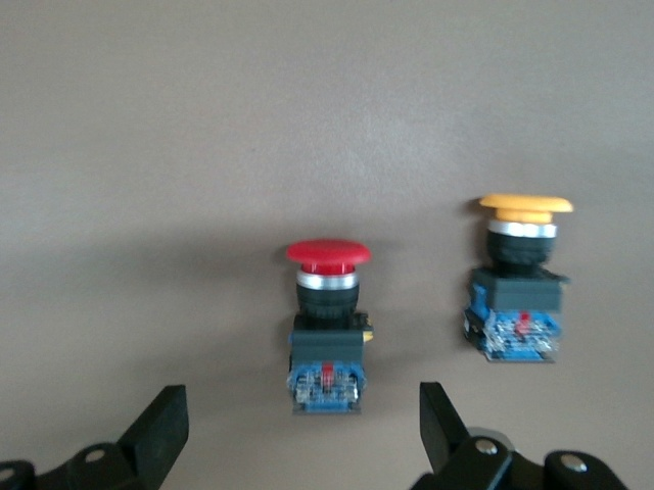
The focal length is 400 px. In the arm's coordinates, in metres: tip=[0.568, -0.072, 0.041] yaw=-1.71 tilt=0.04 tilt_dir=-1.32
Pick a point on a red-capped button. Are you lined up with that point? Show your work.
Red-capped button: at (327, 317)
Spot straight below the gripper: (304, 374)
Offset right in the picture ≈ 0.012 m
Offset up in the picture ≈ 0.026 m
Picture right, in the arm's axes = (cos(yaw), sin(yaw)) = (cos(-1.71), sin(-1.71)) = (-0.139, -0.990)
Picture up, in the arm's axes = (-sin(yaw), cos(yaw)) = (0.990, -0.139)
Move = offset right × picture right + offset up × picture up = 0.012 × (-0.139, -0.990) + 0.026 × (0.990, -0.139) = (0.024, -0.015) m
Target = tip + move = (0.568, -0.072) + (0.024, -0.015) = (0.592, -0.087) m
Length of the move = √(0.024² + (-0.015)²) = 0.028 m
Lined up (within 0.02 m)? 0.028 ≥ 0.02, so no
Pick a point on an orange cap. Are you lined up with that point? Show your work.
Orange cap: at (525, 204)
Spot straight below the gripper: (304, 374)
Offset right in the picture ≈ 0.100 m
Offset up in the picture ≈ 0.076 m
Picture right, in the arm's axes = (cos(yaw), sin(yaw)) = (cos(-1.71), sin(-1.71)) = (-0.139, -0.990)
Picture up, in the arm's axes = (-sin(yaw), cos(yaw)) = (0.990, -0.139)
Move = offset right × picture right + offset up × picture up = 0.100 × (-0.139, -0.990) + 0.076 × (0.990, -0.139) = (0.061, -0.110) m
Target = tip + move = (0.568, -0.072) + (0.061, -0.110) = (0.629, -0.182) m
Length of the move = √(0.061² + (-0.110)²) = 0.126 m
Lined up (within 0.02 m)? 0.126 ≥ 0.02, so no
